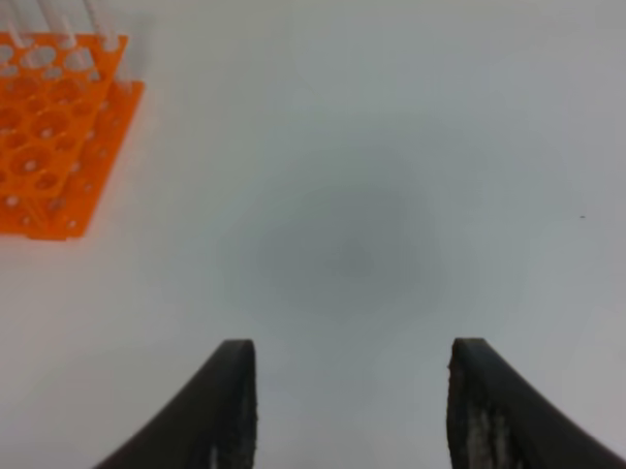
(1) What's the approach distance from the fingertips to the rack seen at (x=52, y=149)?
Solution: 32.8 cm
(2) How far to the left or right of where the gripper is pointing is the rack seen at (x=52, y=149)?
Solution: left by 18.6 cm
